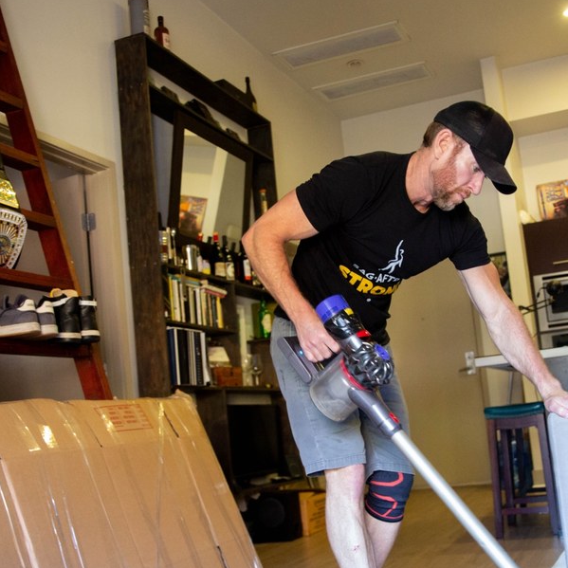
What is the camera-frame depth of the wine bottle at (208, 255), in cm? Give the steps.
Edges: (208, 236), (208, 275)
True size across the line of sight ≈ 22.0 cm
Apparent size = 275 - 236 = 39 px
Focal length ≈ 850 px
Distance from the camera = focal length × true size / apparent size = 850 × 22.0 / 39 = 479.5 cm
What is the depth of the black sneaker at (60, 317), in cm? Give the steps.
Edges: (60, 289), (60, 341)
True size across the line of sight ≈ 17.9 cm
Apparent size = 341 - 289 = 52 px
Distance from the camera = focal length × true size / apparent size = 850 × 17.9 / 52 = 292.6 cm
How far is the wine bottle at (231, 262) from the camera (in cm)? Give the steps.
Edges: (233, 241), (232, 280)
True size across the line of sight ≈ 22.7 cm
Apparent size = √((233 - 232)² + (280 - 241)²) = 39 px
Distance from the camera = focal length × true size / apparent size = 850 × 22.7 / 39 = 494.7 cm
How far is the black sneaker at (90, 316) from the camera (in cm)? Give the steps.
Edges: (88, 297), (91, 341)
True size across the line of sight ≈ 15.6 cm
Apparent size = √((91 - 88)² + (341 - 297)²) = 44 px
Distance from the camera = focal length × true size / apparent size = 850 × 15.6 / 44 = 301.4 cm
